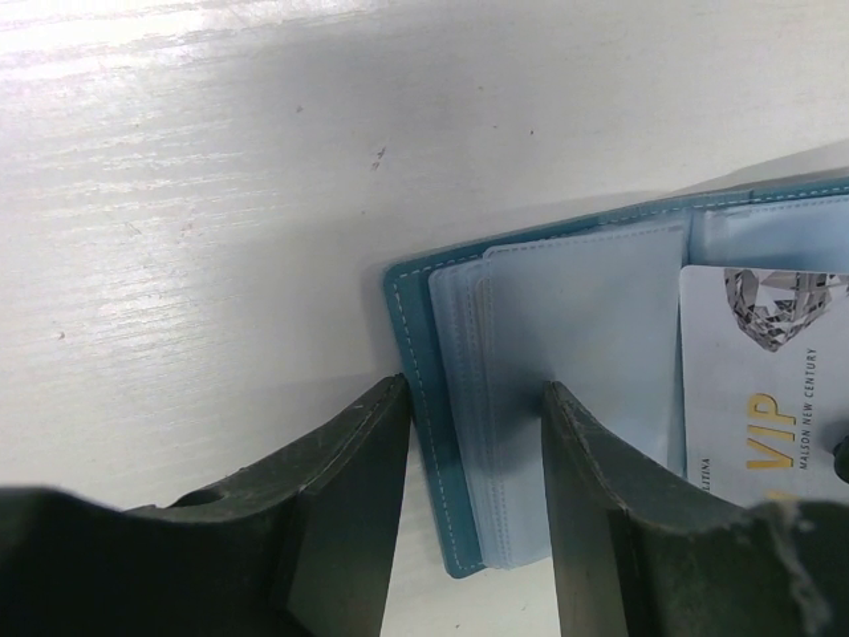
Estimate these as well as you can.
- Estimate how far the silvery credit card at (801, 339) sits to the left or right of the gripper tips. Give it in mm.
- Right by 81 millimetres
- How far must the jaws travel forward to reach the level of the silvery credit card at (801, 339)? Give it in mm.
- 7 millimetres
